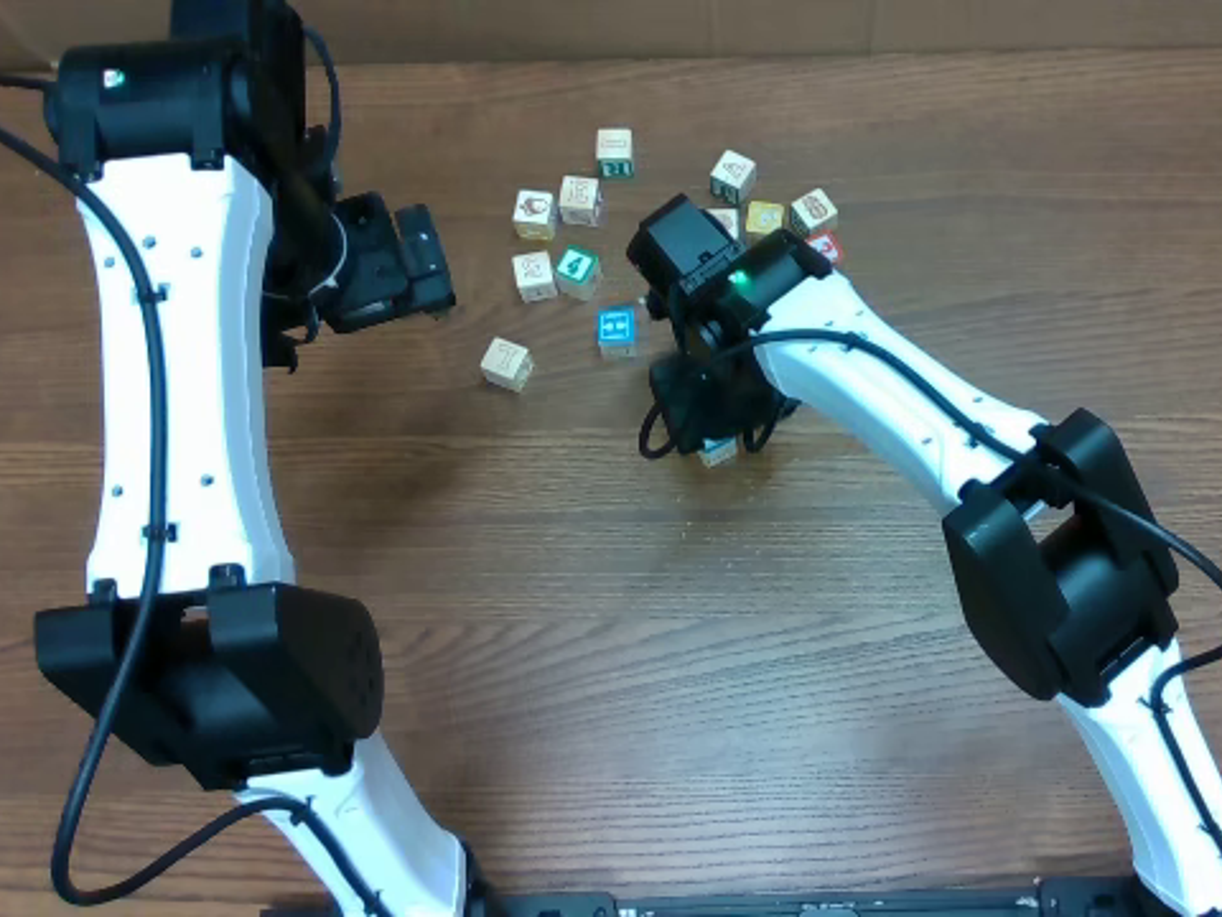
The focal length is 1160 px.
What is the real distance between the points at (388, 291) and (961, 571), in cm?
34.9
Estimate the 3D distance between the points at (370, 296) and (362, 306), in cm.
0.8
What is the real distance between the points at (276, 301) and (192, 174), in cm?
17.0
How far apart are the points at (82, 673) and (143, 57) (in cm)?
24.9
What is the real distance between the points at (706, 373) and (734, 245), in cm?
9.5
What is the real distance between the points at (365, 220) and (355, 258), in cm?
2.7
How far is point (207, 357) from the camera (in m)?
0.456
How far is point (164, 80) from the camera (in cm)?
47.4
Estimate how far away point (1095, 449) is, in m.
0.537
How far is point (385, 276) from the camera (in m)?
0.648
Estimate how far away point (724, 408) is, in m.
0.813
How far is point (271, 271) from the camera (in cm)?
59.7
